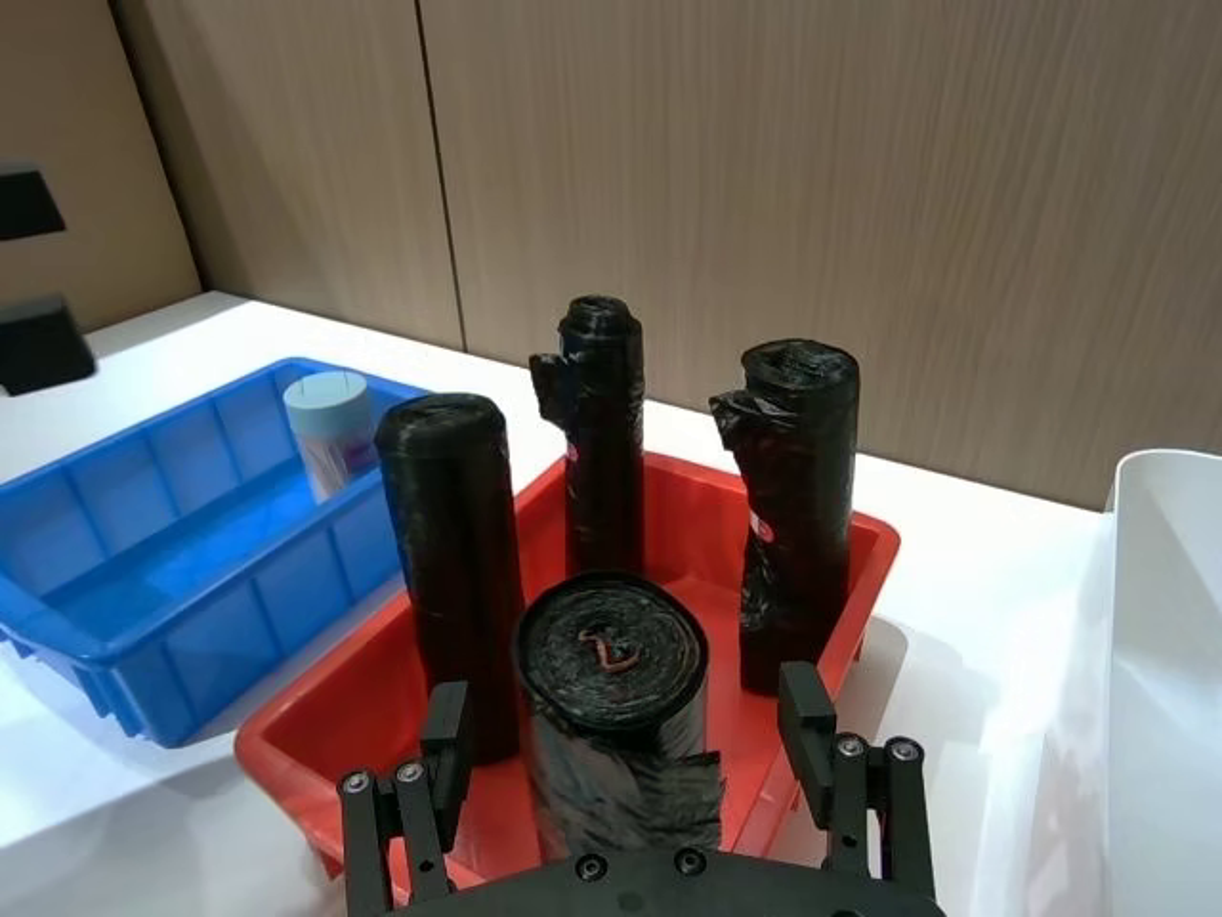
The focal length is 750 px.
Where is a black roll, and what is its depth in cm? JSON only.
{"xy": [443, 447], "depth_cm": 25.0}
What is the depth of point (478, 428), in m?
0.254
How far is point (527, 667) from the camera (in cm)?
16.5
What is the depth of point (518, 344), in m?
0.680
